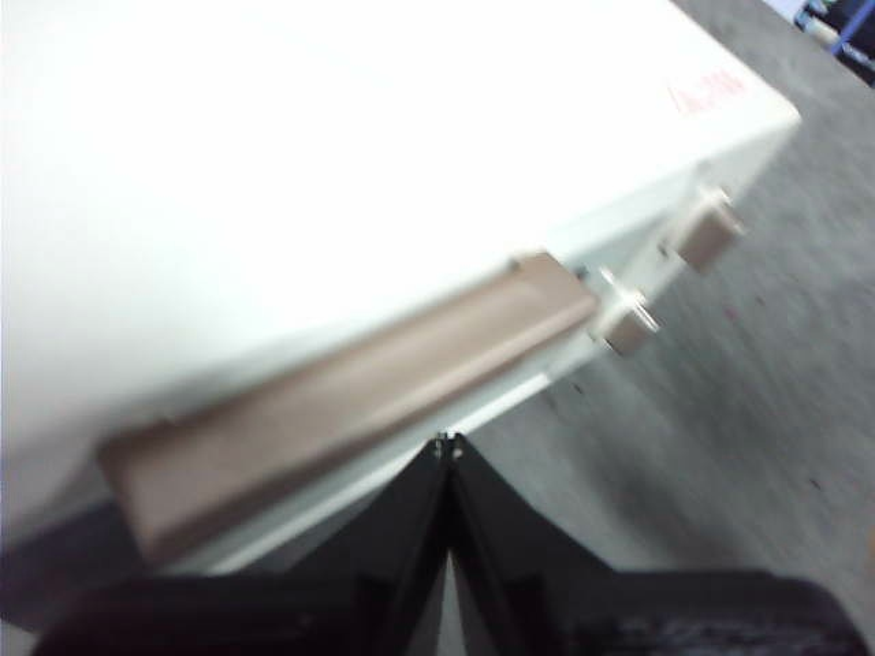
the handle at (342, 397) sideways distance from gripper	Left: 0.027 m
